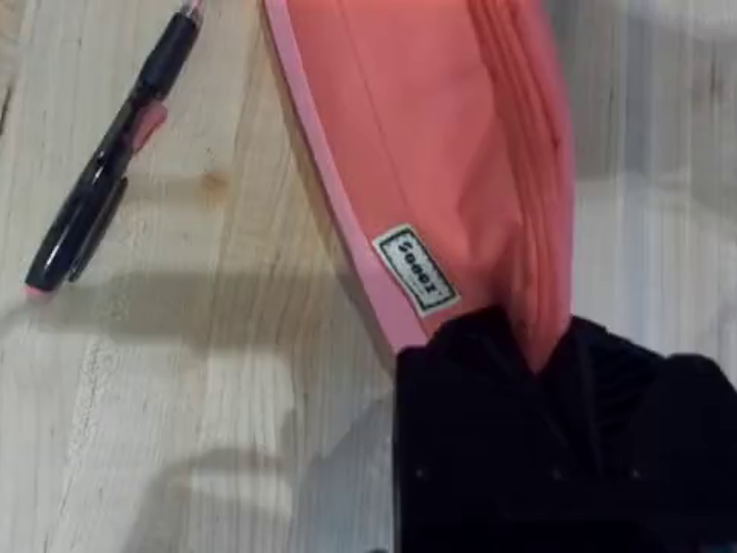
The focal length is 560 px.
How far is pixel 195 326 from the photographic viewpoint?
0.765 ft

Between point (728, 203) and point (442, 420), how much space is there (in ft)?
0.80

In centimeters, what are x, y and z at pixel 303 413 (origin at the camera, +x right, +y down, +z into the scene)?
(-2.7, 5.8, 23.6)

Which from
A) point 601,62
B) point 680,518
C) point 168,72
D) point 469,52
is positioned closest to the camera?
point 680,518

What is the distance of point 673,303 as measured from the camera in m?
0.28

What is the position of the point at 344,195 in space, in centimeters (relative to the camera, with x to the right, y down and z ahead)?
(-0.9, -3.0, 20.9)

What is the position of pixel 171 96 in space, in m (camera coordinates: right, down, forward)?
(-0.085, -0.078, 0.245)

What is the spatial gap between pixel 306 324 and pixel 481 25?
0.14 meters

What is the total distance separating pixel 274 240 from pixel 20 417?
0.12m

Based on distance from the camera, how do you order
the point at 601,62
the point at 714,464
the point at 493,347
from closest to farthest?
the point at 714,464 → the point at 493,347 → the point at 601,62

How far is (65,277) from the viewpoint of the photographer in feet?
0.73

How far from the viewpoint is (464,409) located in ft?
0.46

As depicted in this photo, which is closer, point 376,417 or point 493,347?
point 493,347

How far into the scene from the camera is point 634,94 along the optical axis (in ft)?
0.95

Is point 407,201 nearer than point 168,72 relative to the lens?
Yes

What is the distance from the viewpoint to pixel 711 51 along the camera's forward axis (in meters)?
0.30

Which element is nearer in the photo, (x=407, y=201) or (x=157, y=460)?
(x=407, y=201)

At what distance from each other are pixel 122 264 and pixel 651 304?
24.7 cm

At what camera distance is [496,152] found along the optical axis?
0.19 meters

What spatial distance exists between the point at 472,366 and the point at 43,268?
16.6 centimetres

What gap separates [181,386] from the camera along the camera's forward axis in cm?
22.9

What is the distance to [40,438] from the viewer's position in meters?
0.22

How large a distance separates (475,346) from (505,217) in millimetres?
47
